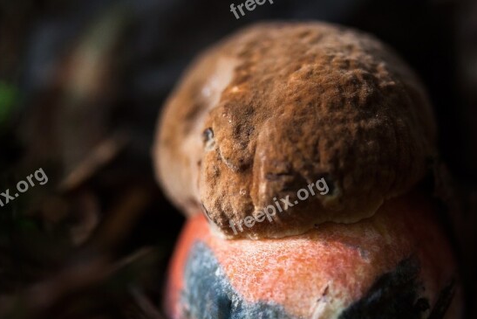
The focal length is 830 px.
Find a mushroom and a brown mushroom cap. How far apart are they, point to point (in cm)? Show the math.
Mushroom: at (318, 246), depth ≈ 14.4 cm
Brown mushroom cap: at (293, 128), depth ≈ 14.0 cm
Difference in the image plane ≈ 2.1 cm
Depth difference = 14.4 - 14.0 = 0.4 cm
Straight-line distance = √(difference in the image plane² + depth difference²) = √(2.1² + 0.4²) = 2.1 cm
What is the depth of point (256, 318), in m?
0.14
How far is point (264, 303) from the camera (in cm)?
14.2
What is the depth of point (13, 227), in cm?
17.5
